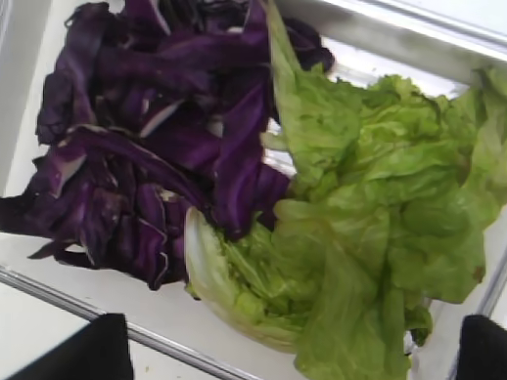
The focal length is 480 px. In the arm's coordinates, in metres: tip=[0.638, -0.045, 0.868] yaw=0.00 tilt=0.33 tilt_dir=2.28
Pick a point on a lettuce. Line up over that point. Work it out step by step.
Lettuce: at (391, 244)
Where the gripper would land: (328, 290)
Gap right in the image ~ 0.022 m
Gap up in the image ~ 0.018 m
Image right, in the arm's axes = (cos(yaw), sin(yaw)) = (cos(0.00), sin(0.00)) = (1.000, 0.000)
Image up, in the arm's axes = (-sin(yaw), cos(yaw)) = (0.000, 1.000)
Move = gap right * image right + gap up * image up = 0.022 * (1.000, 0.000) + 0.018 * (0.000, 1.000) = (0.022, 0.018) m
Goal = tip + move = (0.638, -0.045) + (0.022, 0.018) = (0.660, -0.027) m
Length of the move = sqrt(0.022**2 + 0.018**2) = 0.028 m
Lined up to begin with (within 0.02 m)? 0.028 >= 0.02, so no
